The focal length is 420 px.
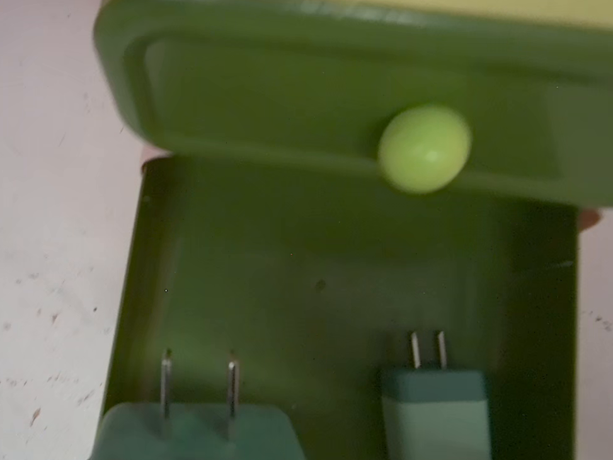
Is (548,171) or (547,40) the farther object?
(548,171)

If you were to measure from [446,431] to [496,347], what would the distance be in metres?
0.055

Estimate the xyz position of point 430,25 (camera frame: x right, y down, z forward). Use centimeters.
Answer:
(2.7, -4.5, 11.2)

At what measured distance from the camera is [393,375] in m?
0.219

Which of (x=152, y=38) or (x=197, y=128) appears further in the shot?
(x=197, y=128)

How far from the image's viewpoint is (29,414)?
9.61 inches

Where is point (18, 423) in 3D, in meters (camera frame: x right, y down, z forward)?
(-0.190, 0.120, 0.241)

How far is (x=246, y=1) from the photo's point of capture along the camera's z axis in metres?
0.104

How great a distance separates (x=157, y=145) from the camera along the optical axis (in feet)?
0.489

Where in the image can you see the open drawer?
(340, 280)

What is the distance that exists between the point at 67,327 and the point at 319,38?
25.6cm

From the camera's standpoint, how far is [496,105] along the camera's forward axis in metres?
0.133

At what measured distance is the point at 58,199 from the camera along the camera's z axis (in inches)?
11.67

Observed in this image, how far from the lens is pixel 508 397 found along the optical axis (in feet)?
0.763

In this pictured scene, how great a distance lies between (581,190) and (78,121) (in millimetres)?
324

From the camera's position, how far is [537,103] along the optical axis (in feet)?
0.436

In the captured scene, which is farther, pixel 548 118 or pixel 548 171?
pixel 548 171

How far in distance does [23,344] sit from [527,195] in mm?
297
